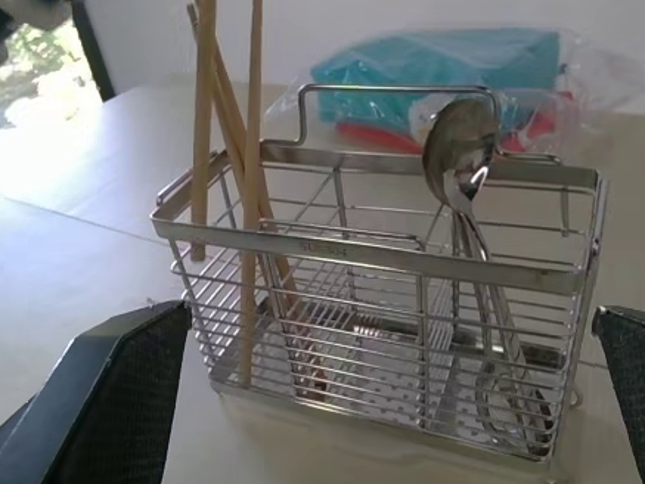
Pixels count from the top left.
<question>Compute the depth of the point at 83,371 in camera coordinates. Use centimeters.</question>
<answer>6.8</answer>
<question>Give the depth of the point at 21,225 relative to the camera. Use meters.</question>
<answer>0.626</answer>
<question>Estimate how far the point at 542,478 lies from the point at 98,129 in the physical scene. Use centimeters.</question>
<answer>76.0</answer>
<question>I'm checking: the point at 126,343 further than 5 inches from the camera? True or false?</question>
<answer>false</answer>
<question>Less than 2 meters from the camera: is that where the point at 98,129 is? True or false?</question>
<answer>true</answer>
